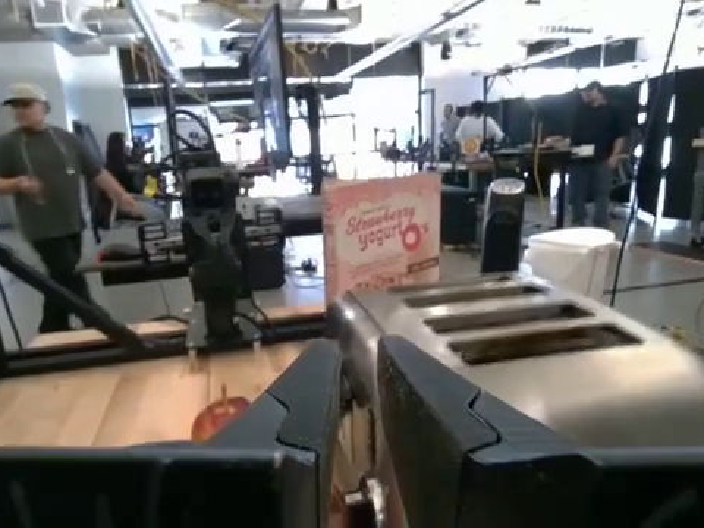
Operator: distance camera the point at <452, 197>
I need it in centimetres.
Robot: The point at <452, 197> sits about 511.6 cm away.
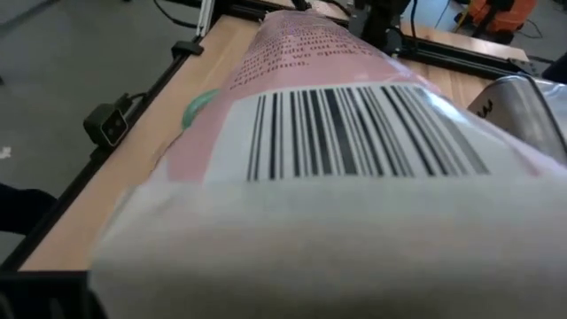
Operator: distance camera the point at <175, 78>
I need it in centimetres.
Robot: The point at <175, 78> sits about 53.1 cm away.
